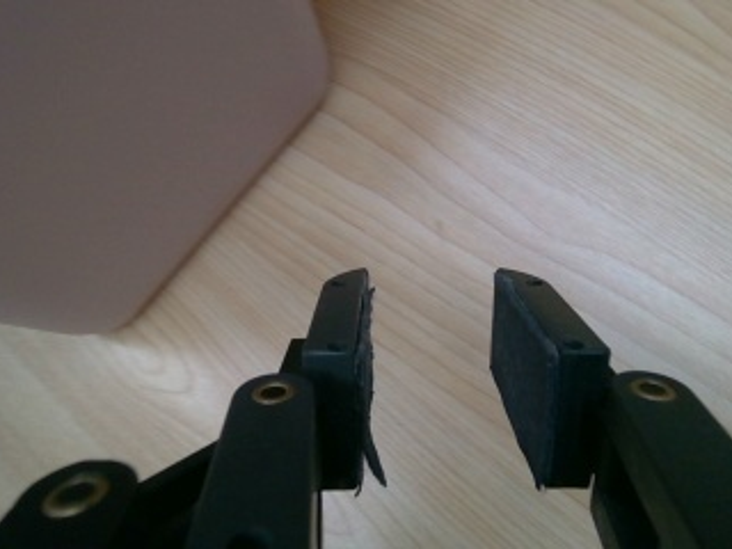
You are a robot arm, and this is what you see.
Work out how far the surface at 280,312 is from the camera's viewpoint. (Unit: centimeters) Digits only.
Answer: 18.3
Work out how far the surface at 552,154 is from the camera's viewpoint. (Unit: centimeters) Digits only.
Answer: 17.9
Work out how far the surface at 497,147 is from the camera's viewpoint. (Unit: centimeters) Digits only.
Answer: 18.3
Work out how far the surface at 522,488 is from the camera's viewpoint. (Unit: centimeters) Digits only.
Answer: 15.3
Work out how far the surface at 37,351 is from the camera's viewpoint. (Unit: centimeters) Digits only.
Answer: 19.6
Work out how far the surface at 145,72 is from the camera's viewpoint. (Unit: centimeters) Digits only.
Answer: 12.7
